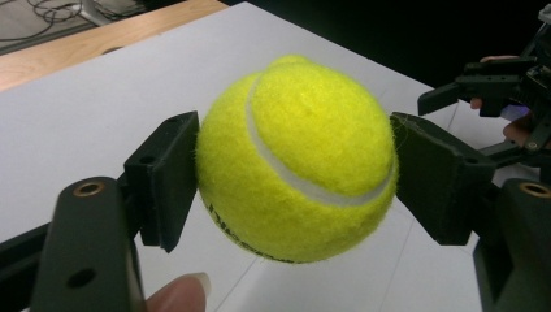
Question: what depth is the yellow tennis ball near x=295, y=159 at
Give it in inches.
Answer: I'd say 2.5in.

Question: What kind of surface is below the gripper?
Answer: There is a flat white surface below the gripper, like a tabletop or a large sheet.

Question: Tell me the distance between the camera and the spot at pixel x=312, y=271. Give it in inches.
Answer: 8.2in from the camera.

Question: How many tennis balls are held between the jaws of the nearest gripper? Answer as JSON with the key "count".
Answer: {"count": 1}

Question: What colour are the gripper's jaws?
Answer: Black

